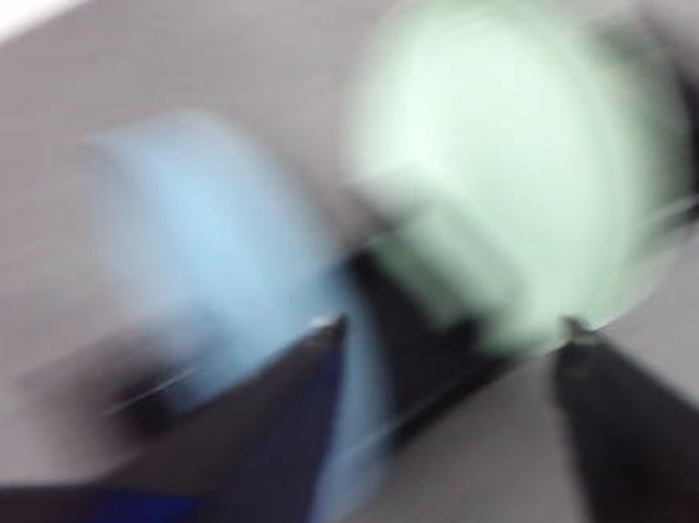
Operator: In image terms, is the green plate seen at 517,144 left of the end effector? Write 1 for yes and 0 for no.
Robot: 0
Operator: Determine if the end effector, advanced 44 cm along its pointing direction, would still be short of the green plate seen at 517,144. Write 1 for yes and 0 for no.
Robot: 0
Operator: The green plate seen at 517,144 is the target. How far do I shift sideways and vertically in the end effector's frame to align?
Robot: 3.6 cm to the right / 4.2 cm down
